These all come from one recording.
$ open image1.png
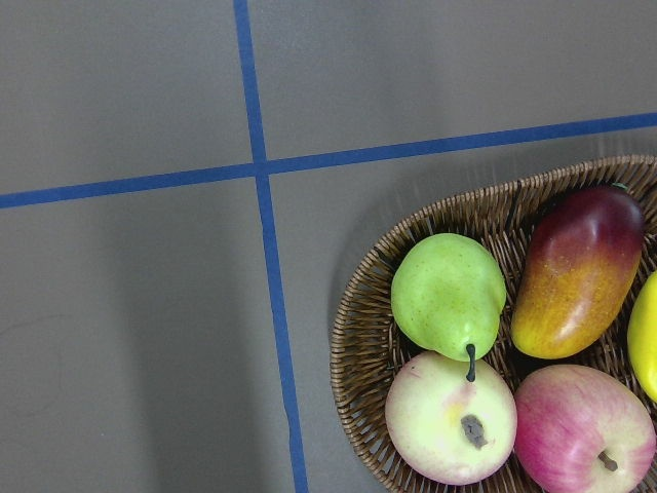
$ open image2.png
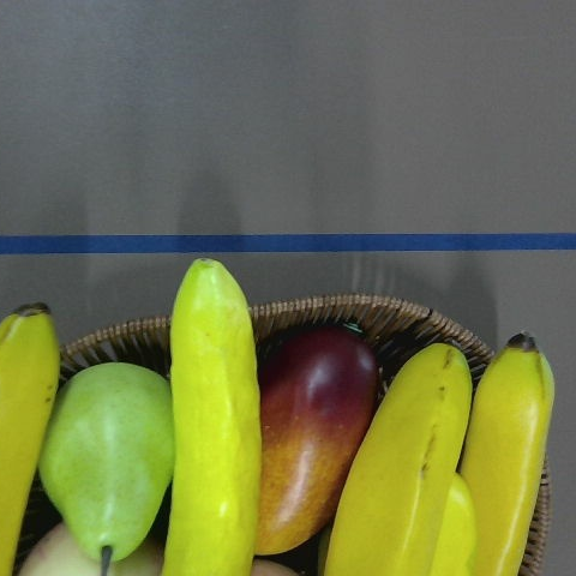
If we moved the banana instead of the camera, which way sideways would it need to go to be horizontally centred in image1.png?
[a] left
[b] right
a

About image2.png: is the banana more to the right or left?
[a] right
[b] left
b

